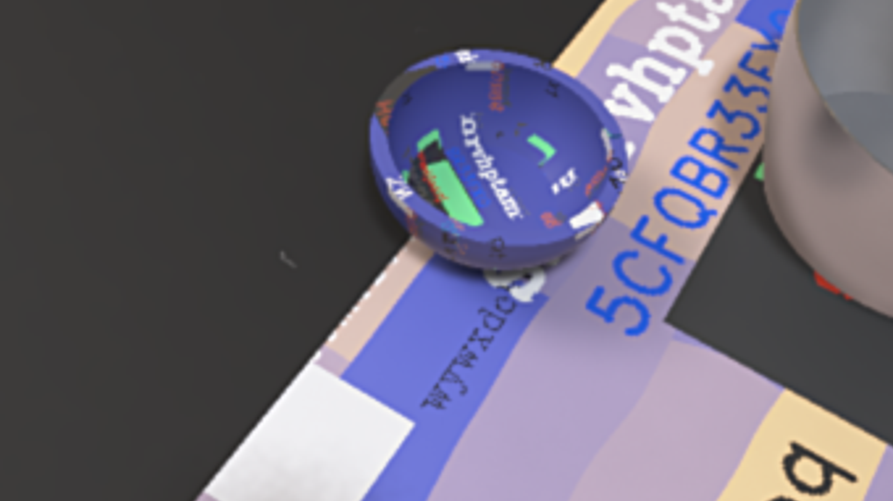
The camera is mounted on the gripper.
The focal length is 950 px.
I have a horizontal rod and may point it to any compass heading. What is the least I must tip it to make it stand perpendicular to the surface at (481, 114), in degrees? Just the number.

32

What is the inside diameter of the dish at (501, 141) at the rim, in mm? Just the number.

56

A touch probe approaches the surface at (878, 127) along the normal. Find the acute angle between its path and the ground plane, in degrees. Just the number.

90

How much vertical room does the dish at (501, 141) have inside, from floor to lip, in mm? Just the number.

22

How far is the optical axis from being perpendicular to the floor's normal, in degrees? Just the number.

53

